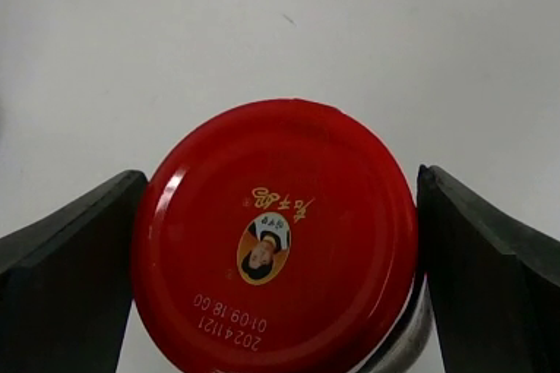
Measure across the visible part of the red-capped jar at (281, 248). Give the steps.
True span: about 5.8 cm
Edges: (133, 265), (417, 233)
Apparent span = sqrt((417 - 133)^2 + (265 - 233)^2) = 286 px
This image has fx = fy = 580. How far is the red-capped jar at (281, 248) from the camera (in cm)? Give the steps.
Depth = focal length * true span / apparent span = 580 * 5.8 / 286 = 11.8 cm
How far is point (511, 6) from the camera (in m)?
0.27
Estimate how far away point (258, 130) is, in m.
0.13
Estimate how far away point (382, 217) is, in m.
0.12
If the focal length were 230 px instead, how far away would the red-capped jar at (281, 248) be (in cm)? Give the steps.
Depth = focal length * true span / apparent span = 230 * 5.8 / 286 = 4.7 cm
